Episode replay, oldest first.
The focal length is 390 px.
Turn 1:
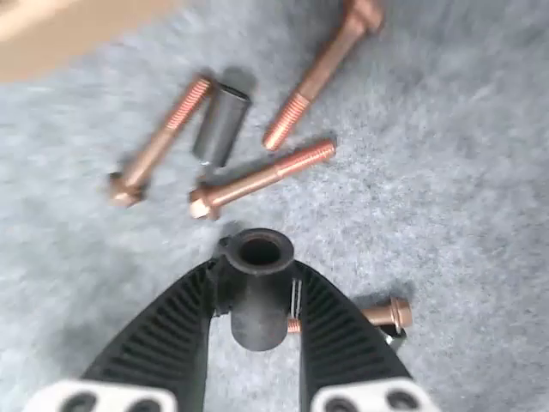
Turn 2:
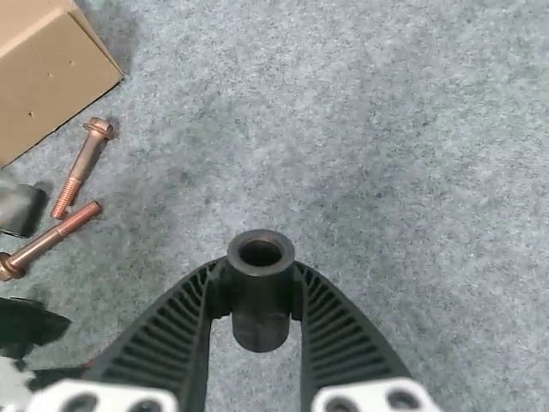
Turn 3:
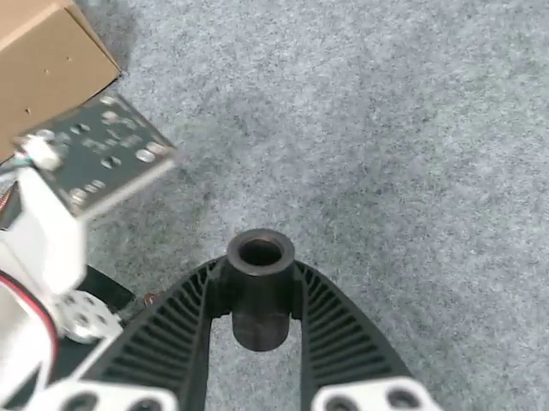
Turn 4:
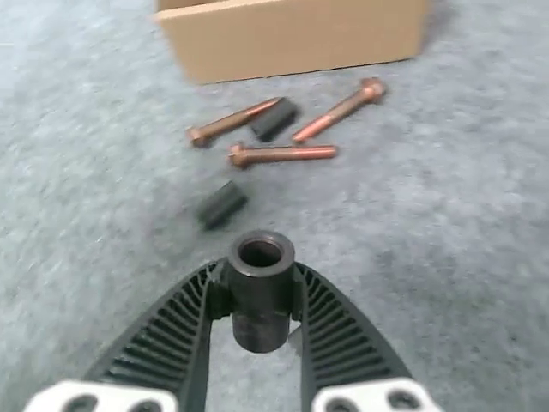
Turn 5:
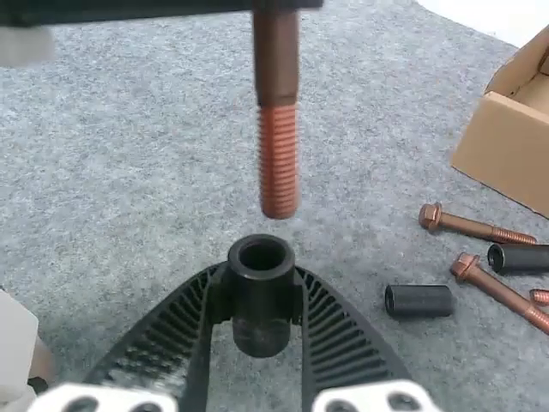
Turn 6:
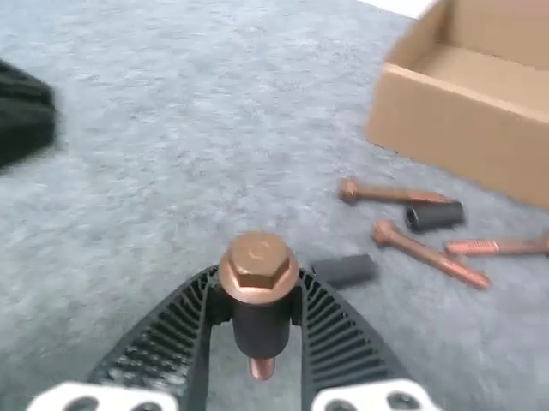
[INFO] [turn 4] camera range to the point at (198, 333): 95 mm
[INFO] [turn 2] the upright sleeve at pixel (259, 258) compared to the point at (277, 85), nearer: the upright sleeve at pixel (259, 258)
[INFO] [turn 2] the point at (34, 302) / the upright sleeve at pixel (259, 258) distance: 201 mm
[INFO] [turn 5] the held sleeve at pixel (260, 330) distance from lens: 122 mm
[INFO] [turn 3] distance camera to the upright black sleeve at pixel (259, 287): 108 mm
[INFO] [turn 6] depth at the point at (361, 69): 378 mm
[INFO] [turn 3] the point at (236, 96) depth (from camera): 275 mm
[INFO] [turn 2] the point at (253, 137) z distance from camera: 264 mm
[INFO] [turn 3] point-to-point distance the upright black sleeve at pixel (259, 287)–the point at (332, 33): 230 mm
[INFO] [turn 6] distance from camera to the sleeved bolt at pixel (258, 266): 106 mm
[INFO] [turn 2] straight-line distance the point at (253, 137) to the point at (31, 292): 176 mm
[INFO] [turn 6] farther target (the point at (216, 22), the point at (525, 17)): the point at (216, 22)
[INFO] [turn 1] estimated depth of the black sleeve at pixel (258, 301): 112 mm
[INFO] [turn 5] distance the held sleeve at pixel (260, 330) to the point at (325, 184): 180 mm
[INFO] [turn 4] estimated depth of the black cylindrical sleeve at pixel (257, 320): 119 mm
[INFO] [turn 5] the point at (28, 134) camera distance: 314 mm
